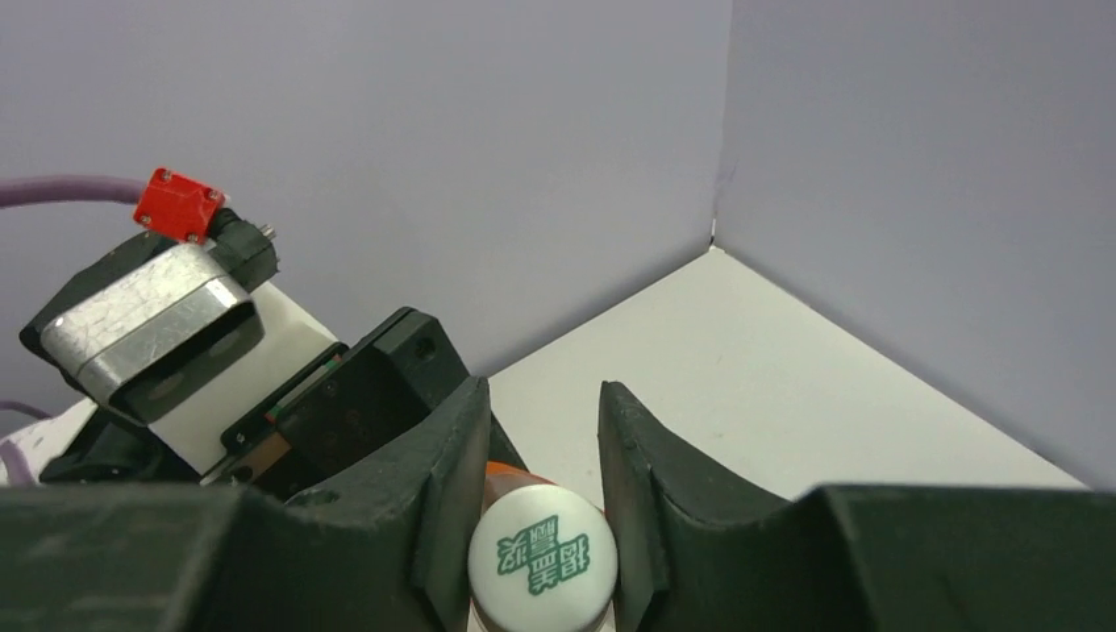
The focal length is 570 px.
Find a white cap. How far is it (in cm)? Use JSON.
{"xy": [544, 545], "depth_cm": 9.9}
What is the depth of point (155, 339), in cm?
14.1
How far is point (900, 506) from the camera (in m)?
0.03
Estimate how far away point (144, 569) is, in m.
0.03
